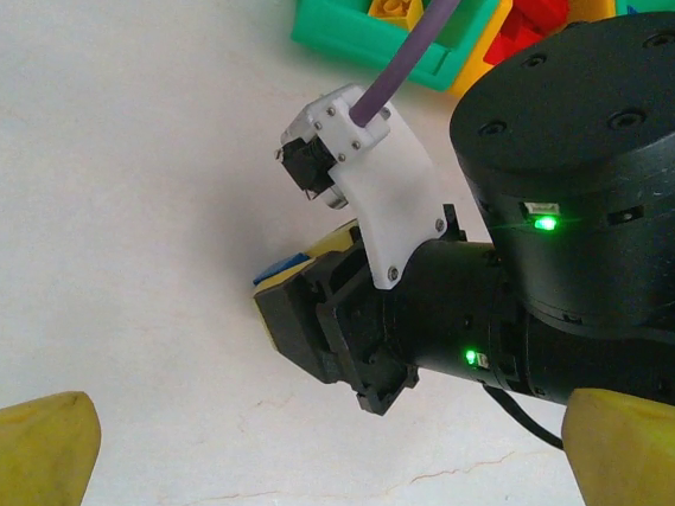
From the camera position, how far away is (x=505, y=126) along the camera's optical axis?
0.351ft

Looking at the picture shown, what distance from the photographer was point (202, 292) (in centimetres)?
26.4

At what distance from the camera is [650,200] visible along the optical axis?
91mm

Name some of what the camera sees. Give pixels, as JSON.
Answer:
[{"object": "purple cable", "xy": [416, 40]}]

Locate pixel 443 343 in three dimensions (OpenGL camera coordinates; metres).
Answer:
(0.040, -0.034, -0.178)

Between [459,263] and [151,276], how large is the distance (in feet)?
0.543

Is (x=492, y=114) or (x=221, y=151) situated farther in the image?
(x=221, y=151)

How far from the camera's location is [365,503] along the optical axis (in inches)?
11.62

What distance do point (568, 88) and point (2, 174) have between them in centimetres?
25.0

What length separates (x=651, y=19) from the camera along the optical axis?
0.345ft

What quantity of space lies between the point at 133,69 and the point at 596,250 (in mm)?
258

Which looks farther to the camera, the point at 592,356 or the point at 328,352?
the point at 328,352

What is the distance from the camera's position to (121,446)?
0.773ft

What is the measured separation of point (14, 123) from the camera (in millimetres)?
230

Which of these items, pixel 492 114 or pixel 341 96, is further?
pixel 341 96

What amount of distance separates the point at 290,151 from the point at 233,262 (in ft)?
0.362

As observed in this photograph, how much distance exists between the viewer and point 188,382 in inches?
10.01

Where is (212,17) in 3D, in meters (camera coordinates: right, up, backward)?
(-0.079, 0.150, -0.288)
